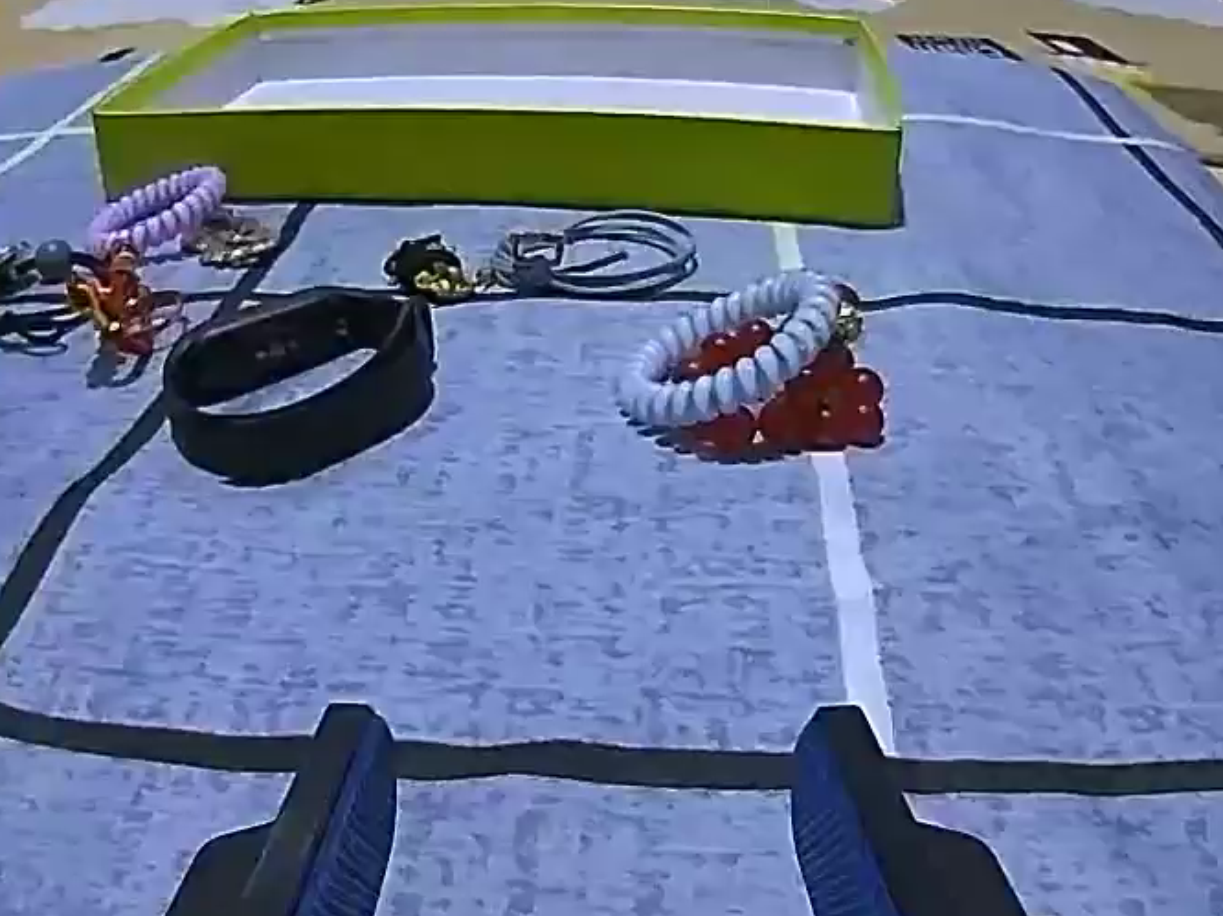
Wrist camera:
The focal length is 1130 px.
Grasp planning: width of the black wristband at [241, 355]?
2.4in
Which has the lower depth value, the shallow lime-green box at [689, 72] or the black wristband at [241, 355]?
the black wristband
